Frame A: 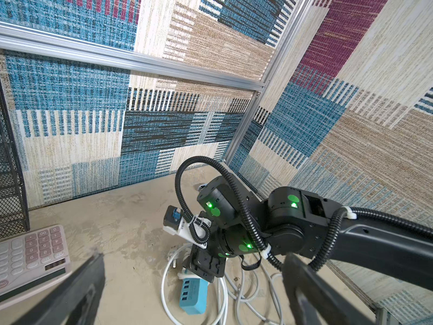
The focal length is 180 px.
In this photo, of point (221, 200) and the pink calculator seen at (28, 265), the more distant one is the pink calculator seen at (28, 265).
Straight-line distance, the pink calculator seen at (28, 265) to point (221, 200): forty centimetres.
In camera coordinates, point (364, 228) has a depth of twenty-four centimetres.
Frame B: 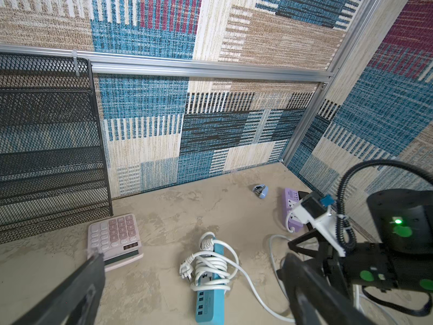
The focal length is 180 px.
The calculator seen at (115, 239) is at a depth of forty-three centimetres.
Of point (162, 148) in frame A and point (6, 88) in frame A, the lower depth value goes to point (6, 88) in frame A.
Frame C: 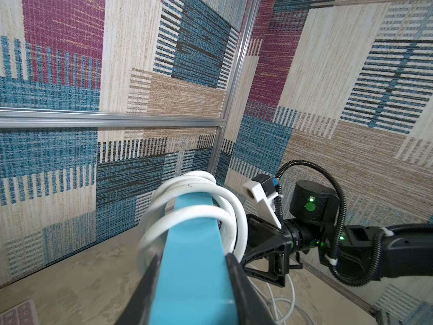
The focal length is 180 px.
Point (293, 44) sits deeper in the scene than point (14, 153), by thirty-eight centimetres.
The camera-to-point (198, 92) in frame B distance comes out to forty-eight centimetres.
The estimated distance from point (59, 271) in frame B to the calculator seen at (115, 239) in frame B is twelve centimetres.
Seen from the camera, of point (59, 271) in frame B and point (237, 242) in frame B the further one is point (237, 242) in frame B.
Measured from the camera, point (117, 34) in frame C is thirty-eight centimetres away.
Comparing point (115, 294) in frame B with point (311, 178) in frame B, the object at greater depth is point (311, 178) in frame B.
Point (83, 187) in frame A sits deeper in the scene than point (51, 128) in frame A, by fourteen centimetres.
